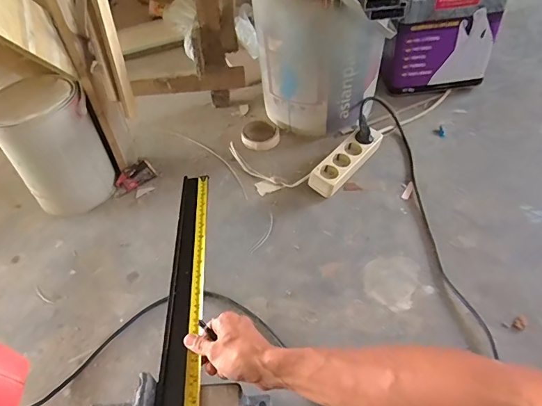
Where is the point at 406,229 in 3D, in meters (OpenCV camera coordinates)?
(0.248, 0.048, 0.762)

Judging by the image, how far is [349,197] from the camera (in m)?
0.82

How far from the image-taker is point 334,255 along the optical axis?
73.2cm

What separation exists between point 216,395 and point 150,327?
0.20 metres

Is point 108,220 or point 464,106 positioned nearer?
point 108,220

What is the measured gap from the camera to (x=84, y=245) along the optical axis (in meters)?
0.76

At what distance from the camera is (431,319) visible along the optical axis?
25.32 inches

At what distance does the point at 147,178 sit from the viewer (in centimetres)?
87.9

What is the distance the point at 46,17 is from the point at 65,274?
436 mm

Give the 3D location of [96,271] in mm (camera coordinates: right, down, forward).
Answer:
(-320, 125, 725)

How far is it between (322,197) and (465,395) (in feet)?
1.63

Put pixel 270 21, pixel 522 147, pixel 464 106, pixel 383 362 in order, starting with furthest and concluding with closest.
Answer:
pixel 464 106
pixel 522 147
pixel 270 21
pixel 383 362

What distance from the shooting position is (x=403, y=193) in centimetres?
82.5

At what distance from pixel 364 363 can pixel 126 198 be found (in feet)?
2.02

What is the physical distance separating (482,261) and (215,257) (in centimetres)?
45.7

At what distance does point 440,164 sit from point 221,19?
574 mm

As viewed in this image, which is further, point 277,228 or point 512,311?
point 277,228

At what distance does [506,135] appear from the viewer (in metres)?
0.93

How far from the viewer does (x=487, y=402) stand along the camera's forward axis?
0.35 meters

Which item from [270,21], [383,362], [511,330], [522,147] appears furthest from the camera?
[522,147]

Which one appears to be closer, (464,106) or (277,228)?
(277,228)

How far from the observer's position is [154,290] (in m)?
0.69

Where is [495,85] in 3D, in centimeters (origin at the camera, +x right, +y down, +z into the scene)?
(56.5, -29.6, 105.8)
